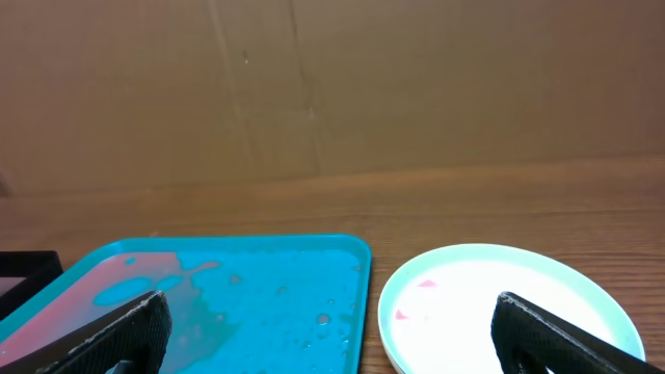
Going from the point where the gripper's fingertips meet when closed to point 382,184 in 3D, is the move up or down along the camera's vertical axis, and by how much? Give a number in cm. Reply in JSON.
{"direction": "up", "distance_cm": 3.7}

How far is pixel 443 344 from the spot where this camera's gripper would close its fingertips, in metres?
0.23

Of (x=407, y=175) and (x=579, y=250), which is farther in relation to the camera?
(x=407, y=175)

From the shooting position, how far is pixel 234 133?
662 mm

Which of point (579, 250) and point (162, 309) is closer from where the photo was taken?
point (162, 309)

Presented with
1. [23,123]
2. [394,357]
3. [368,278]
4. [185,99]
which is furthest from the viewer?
[23,123]

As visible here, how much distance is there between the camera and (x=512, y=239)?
395mm

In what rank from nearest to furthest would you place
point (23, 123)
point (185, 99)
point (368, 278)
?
point (368, 278), point (185, 99), point (23, 123)

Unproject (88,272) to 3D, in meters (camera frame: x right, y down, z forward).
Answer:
(-0.338, 0.122, 0.469)

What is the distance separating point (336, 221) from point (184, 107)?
0.40 m

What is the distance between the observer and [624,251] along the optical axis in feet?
1.14

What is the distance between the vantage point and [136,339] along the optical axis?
0.08 meters

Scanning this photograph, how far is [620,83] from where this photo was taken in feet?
1.65

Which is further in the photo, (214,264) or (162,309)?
(214,264)

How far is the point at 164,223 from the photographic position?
0.58 meters

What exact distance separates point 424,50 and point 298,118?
0.24m

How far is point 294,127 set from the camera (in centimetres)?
63.3

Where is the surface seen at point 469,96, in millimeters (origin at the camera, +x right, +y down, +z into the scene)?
(229, -147, 551)

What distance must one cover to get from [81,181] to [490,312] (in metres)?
0.89

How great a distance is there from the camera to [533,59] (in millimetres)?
511

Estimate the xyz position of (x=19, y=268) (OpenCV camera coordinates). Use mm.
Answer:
(-438, 117, 472)

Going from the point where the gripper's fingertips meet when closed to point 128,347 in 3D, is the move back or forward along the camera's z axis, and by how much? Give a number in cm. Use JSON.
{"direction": "back", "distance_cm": 1.8}

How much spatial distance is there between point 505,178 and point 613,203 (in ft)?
0.46

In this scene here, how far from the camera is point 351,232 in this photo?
46.3cm

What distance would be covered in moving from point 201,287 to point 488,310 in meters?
0.31

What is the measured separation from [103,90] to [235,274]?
0.53 meters

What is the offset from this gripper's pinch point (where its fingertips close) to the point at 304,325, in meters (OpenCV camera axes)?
(-0.023, 0.100, 0.229)
